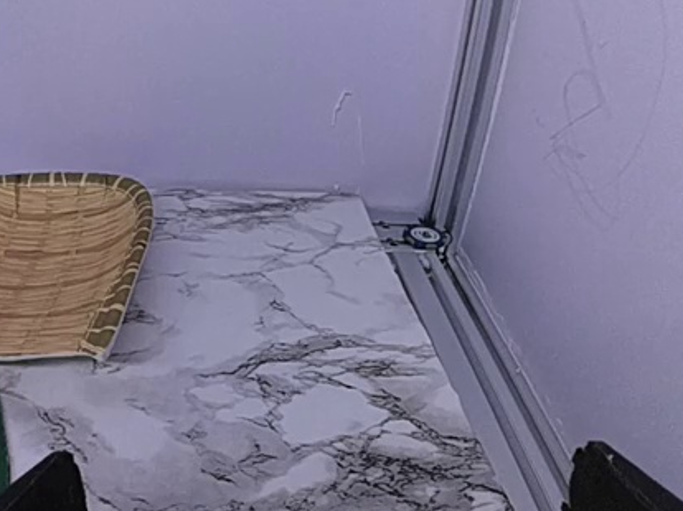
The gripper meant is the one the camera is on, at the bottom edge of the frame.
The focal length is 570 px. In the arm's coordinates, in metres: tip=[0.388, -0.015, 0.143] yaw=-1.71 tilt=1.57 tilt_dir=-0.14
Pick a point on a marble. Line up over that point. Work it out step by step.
Marble: pixel (269, 439)
Spot straight below the gripper: below the image
Gap right in the image ≈ -0.012 m
Gap up in the image ≈ 0.124 m
Image right, in the arm's axes = (cos(yaw), sin(yaw)) = (cos(-1.71), sin(-1.71)) = (-0.139, -0.990)
Image up, in the arm's axes = (-sin(yaw), cos(yaw)) = (0.990, -0.139)
Move = gap right × image right + gap up × image up = -0.012 × (-0.139, -0.990) + 0.124 × (0.990, -0.139) = (0.124, -0.005) m
Target = tip + move = (0.388, -0.015) + (0.124, -0.005) = (0.512, -0.020) m
Length of the move = √(0.124² + (-0.005)²) = 0.124 m
Already lined up (within 0.02 m)? 0.124 ≥ 0.02, so no
